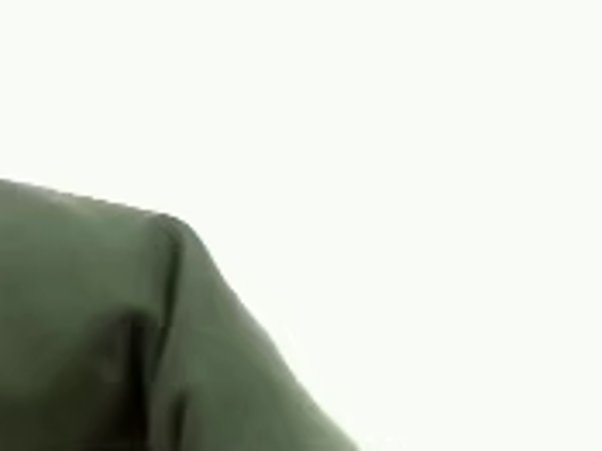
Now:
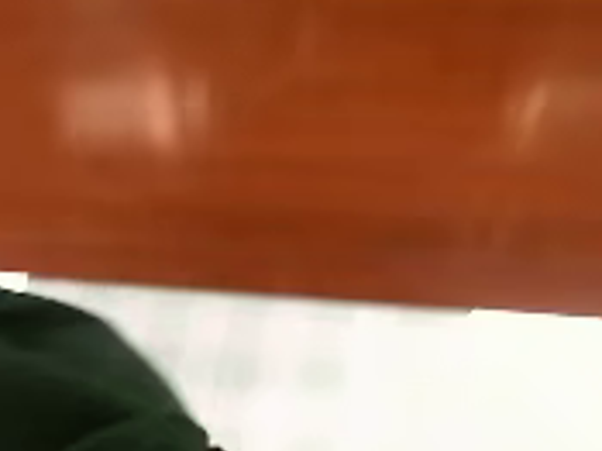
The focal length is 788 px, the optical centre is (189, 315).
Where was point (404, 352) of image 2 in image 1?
out of view
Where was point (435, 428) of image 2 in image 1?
out of view
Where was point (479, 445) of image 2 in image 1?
out of view
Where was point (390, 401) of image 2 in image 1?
out of view
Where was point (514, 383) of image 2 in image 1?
out of view
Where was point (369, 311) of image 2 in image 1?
out of view
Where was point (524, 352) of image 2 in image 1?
out of view
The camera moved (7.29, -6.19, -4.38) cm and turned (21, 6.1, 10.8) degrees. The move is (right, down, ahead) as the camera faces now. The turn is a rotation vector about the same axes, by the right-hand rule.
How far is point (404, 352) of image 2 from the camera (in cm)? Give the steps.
In image 1: out of view, so can't triangulate
Depth by eye: about 70.8 cm
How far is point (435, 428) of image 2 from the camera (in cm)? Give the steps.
In image 1: out of view, so can't triangulate
Depth by eye: about 67.0 cm
